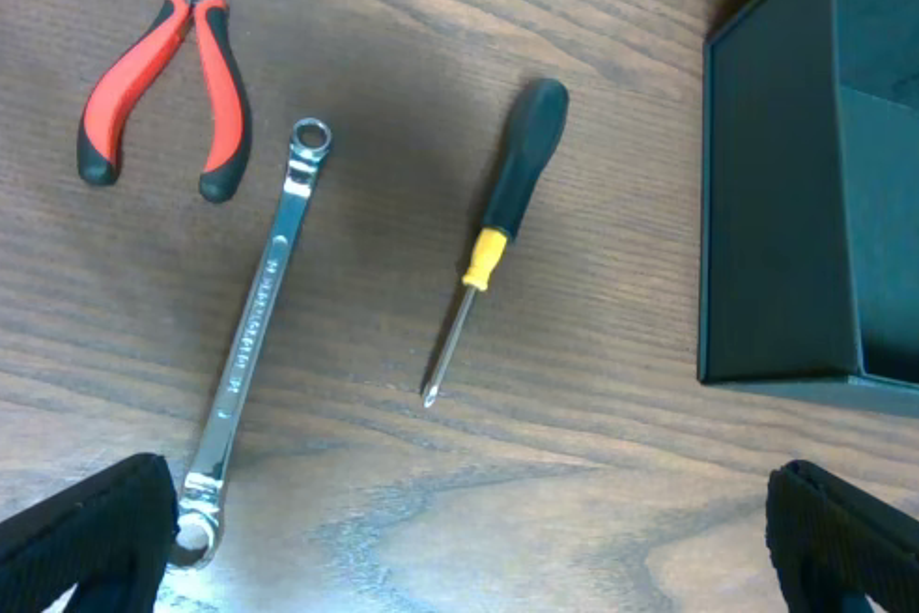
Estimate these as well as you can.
- For someone standing behind the camera and facing the same way, is the screwdriver at 540,105 to their left or right of the silver wrench at 200,499?
- Right
- If the screwdriver at 540,105 and the pliers at 126,81 swapped places, which one would move leftward in the picture, the pliers at 126,81 or the screwdriver at 540,105?
- The screwdriver
- Would a small pan to the right move the silver wrench at 200,499 closer to the edge of the picture?
- Yes
- With a dark bar growing down from the image's top, would the silver wrench at 200,499 stay uncovered longer than the screwdriver at 540,105?
- Yes
